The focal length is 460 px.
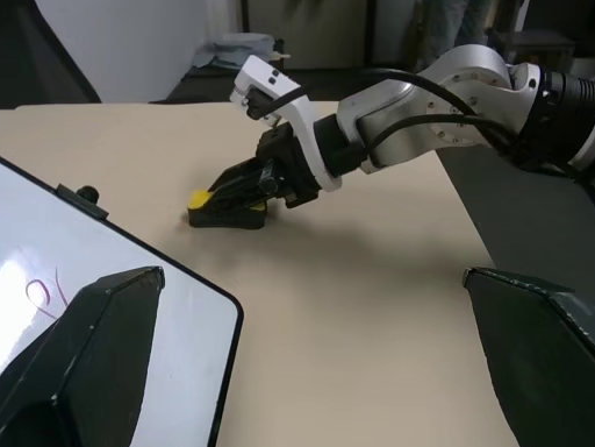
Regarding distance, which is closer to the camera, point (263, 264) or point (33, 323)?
point (33, 323)

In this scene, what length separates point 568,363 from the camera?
0.228 ft

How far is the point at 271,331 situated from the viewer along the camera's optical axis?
306 mm

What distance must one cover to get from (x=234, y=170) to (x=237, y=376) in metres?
0.18

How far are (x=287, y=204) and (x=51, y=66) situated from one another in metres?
0.68

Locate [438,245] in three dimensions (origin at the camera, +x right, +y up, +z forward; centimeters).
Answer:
(11.9, -1.9, 39.2)

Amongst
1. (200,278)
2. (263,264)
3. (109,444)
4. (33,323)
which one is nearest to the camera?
(109,444)

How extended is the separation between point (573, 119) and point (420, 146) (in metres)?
0.10

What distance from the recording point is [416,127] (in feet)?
1.11

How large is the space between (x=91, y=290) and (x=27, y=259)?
0.17 metres

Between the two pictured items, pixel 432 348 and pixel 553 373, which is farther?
pixel 432 348

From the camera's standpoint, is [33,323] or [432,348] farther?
[432,348]

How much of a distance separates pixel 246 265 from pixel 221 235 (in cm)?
4.8

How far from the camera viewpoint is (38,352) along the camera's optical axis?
62mm

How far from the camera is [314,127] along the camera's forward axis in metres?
0.36

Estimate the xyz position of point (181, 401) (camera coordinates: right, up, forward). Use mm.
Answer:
(-58, -90, 225)

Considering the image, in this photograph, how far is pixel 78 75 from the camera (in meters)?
0.90

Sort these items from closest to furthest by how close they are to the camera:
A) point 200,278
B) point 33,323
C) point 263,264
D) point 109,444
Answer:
point 109,444 < point 33,323 < point 200,278 < point 263,264

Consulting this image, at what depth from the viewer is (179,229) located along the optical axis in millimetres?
400

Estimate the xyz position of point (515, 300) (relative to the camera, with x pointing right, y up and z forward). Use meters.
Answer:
(0.040, -0.014, 0.085)

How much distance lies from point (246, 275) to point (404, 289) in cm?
12.0

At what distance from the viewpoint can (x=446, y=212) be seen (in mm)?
432

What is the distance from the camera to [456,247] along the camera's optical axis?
0.39m
